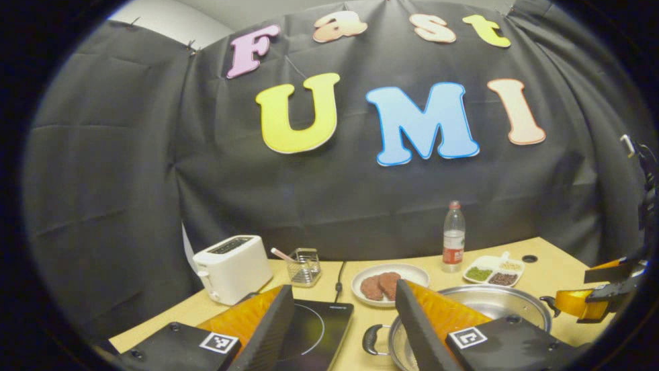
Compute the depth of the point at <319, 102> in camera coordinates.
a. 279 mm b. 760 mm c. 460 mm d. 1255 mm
b
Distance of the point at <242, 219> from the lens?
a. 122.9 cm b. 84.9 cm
b
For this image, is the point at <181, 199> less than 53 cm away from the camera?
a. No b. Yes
a
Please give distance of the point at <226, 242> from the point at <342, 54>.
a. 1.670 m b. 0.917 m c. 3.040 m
b
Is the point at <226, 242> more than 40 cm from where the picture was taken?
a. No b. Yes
b
